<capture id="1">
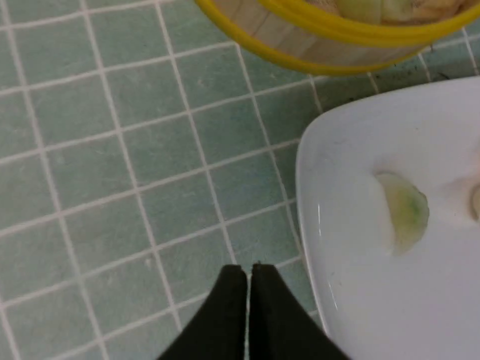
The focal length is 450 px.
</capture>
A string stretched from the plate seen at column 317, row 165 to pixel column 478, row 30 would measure 21cm.
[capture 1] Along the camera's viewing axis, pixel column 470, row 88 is 36cm out.
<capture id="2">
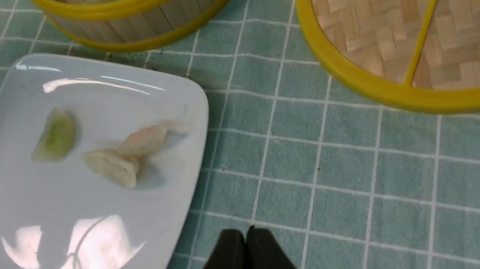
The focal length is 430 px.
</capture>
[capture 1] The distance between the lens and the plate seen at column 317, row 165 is 32cm.
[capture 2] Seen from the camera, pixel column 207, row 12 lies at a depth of 45cm.
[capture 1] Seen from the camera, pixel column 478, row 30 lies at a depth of 40cm.
